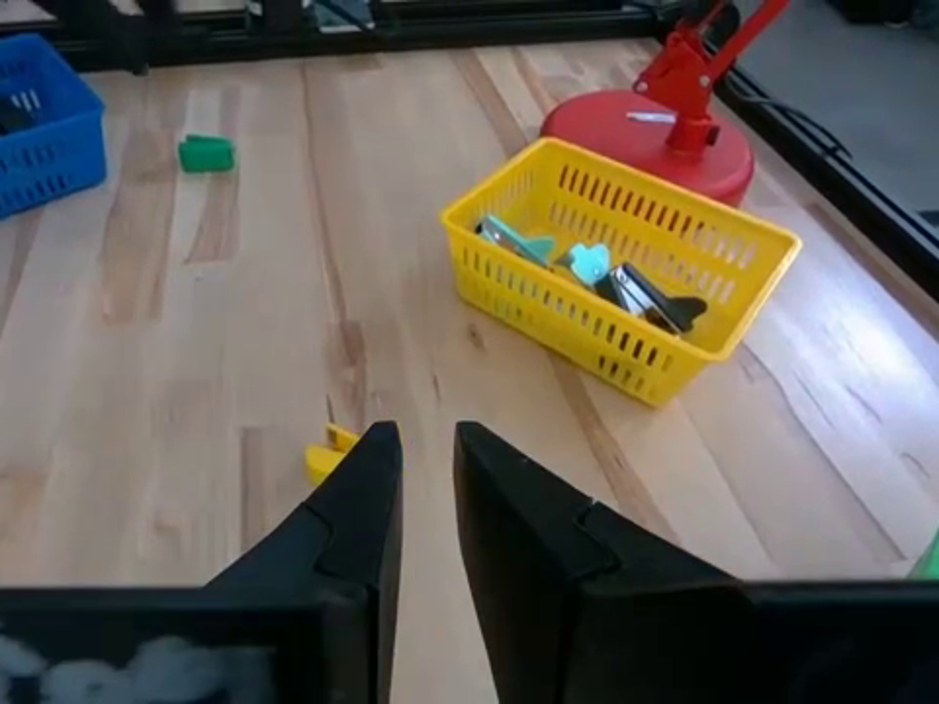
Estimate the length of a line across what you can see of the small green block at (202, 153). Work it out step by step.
True size ≈ 3.9 cm
Edges: (178, 153), (233, 153)
Size in pixels = 233 - 178 = 55 px
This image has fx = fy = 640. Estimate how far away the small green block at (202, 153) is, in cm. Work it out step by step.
Distance from the camera = focal length * true size / size in pixels = 640 * 3.9 / 55 = 45.4 cm
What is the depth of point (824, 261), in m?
0.396
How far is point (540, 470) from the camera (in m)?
0.086
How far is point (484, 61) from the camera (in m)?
0.579
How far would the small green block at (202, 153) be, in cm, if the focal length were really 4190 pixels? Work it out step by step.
Distance from the camera = focal length * true size / size in pixels = 4190 * 3.9 / 55 = 297.1 cm
